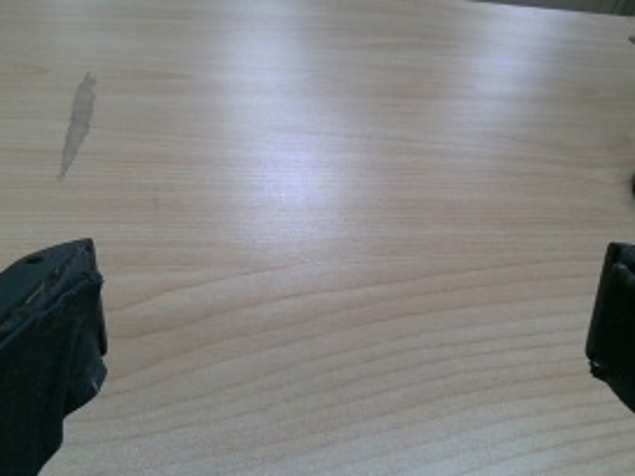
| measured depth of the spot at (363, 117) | 27.2cm |
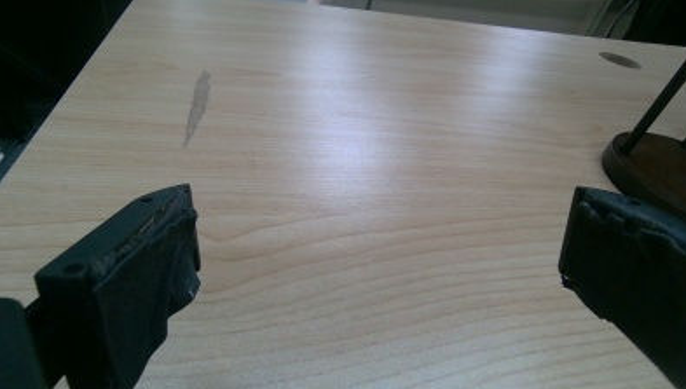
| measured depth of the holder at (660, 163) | 24.6cm |
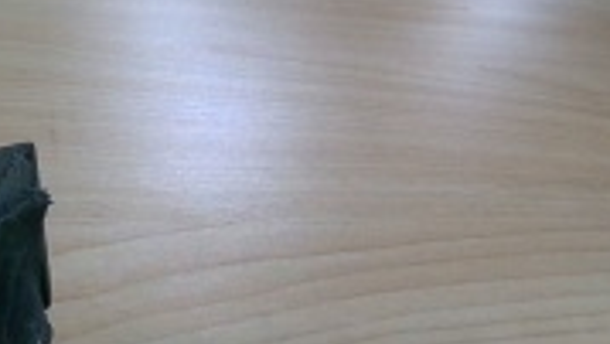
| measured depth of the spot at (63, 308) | 15.7cm |
